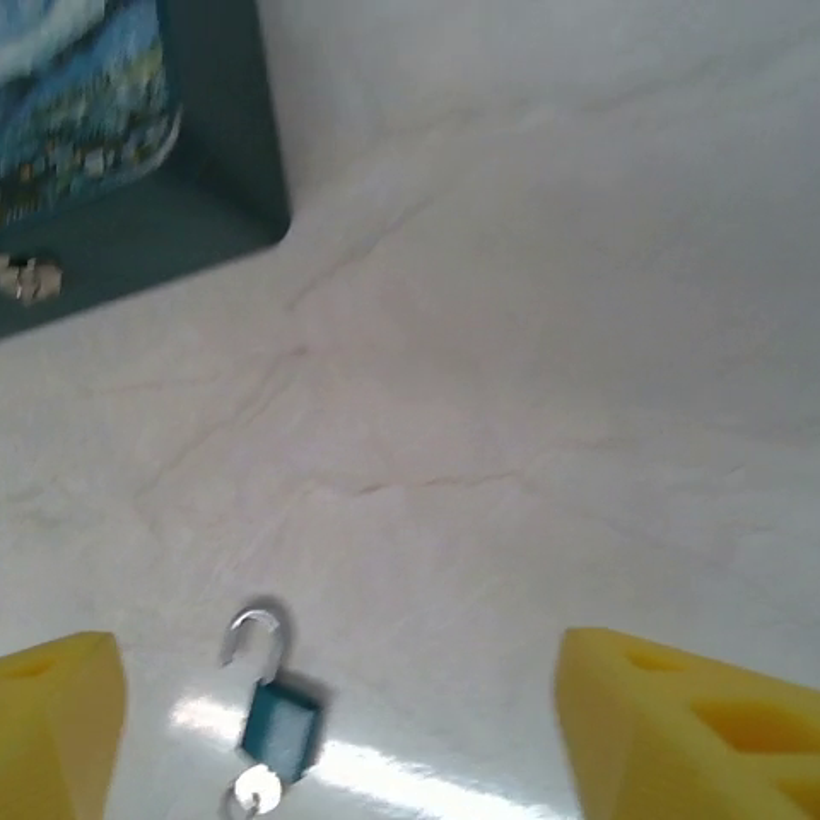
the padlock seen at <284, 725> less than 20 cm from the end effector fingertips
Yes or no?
Yes
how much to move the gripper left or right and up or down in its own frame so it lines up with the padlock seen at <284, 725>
1.6 cm to the left, then 11.9 cm down
